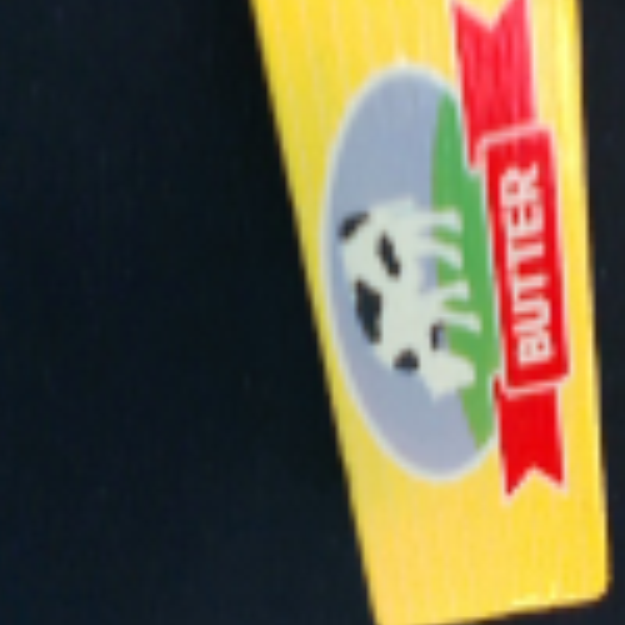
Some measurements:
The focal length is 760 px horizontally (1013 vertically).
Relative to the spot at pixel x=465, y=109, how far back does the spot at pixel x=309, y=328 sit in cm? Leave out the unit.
3.1
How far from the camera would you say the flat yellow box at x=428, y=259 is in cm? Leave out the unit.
9.3
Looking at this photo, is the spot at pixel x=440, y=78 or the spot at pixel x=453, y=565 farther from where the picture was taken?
spot at pixel x=453, y=565
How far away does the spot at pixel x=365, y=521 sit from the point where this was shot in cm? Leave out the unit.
10.8
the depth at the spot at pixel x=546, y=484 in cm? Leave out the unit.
10.5
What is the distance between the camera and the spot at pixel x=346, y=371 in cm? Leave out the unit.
9.9
